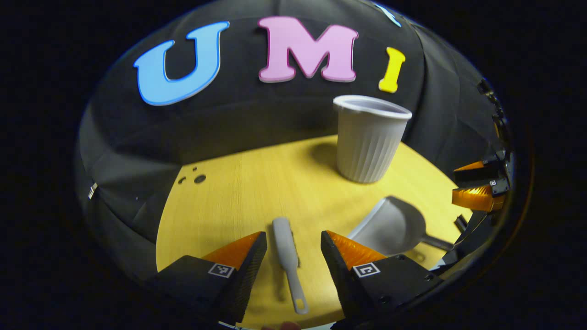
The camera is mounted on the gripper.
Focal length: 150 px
The surface at x=392, y=75 appears at a camera distance of 377 mm.
The camera is separated from the surface at x=279, y=214 by 329 mm.
The surface at x=401, y=201 lies at roughly 321 mm from the camera.
The surface at x=180, y=189 appears at a camera distance of 383 mm.
The photo places the surface at x=208, y=207 at a depth of 336 mm.
In the depth comparison of the surface at x=268, y=108 and the surface at x=235, y=157, the closer one is the surface at x=268, y=108.
